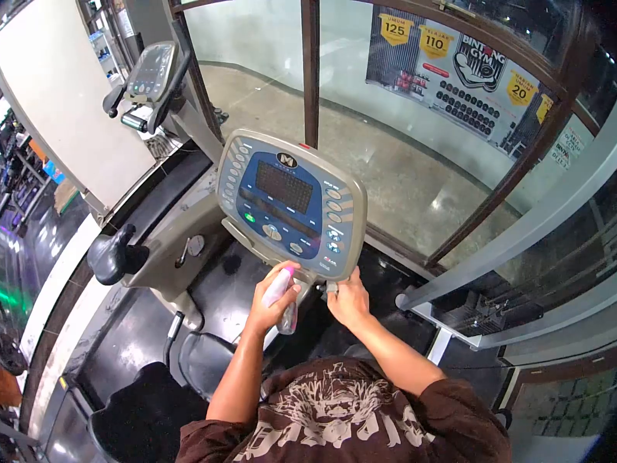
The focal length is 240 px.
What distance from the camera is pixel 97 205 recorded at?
4.239ft

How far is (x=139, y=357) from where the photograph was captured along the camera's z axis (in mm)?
1317

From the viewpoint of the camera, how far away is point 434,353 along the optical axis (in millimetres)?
1329

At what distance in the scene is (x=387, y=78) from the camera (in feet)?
7.216

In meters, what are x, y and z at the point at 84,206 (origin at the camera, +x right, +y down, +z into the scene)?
(-2.071, -0.239, 1.468)

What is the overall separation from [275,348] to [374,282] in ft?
2.626

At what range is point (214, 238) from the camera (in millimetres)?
1529

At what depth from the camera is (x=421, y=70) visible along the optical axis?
6.199 feet

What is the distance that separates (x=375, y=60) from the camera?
207.9 cm

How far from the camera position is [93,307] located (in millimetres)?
1444

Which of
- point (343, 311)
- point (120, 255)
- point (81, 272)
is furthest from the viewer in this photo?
point (81, 272)

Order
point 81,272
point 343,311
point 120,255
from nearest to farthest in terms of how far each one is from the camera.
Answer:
point 343,311 → point 120,255 → point 81,272

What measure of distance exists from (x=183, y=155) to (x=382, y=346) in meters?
2.008

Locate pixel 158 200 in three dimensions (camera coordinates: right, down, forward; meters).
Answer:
(-1.177, -0.247, 1.597)

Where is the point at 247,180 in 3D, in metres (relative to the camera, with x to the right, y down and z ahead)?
(-0.125, -0.107, 0.477)

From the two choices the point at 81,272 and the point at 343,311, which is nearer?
the point at 343,311

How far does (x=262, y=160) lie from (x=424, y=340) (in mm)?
1632

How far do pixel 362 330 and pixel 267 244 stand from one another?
0.283 meters

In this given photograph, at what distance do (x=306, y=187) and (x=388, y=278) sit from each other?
1.364 meters

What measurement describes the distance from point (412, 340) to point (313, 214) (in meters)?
1.531

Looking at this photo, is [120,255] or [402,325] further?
[402,325]

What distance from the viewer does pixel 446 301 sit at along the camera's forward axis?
119.9 centimetres
